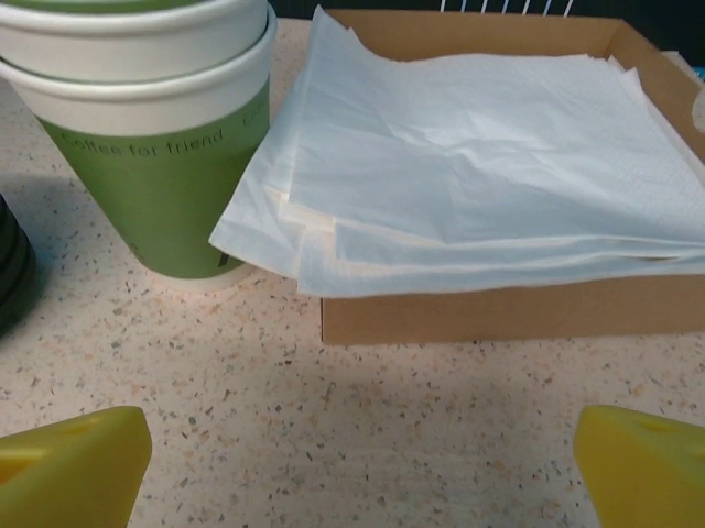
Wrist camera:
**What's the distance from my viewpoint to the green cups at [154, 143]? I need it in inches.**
5.0 inches

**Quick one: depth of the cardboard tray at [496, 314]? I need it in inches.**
6.8 inches

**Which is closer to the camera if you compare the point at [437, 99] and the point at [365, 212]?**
the point at [365, 212]

